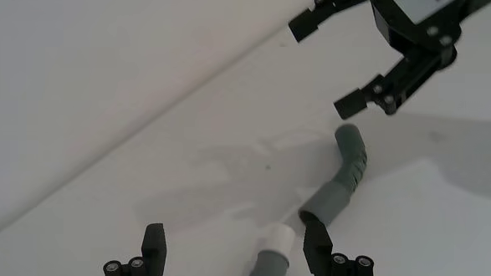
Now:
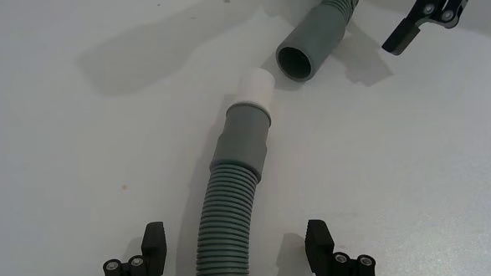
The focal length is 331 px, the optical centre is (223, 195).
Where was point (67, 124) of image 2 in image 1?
hidden
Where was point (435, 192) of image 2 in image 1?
out of view
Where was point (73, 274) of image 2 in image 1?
out of view
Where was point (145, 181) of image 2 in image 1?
out of view
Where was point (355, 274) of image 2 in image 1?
on the gripper
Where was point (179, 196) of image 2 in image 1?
out of view
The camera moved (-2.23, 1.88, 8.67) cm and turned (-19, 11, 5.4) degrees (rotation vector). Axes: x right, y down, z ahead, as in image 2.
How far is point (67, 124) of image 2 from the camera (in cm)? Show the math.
Same point in image 1: hidden, so can't triangulate
Depth ~ 20.7 cm
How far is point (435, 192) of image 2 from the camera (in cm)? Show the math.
Same point in image 1: out of view, so can't triangulate
Depth ~ 20.3 cm
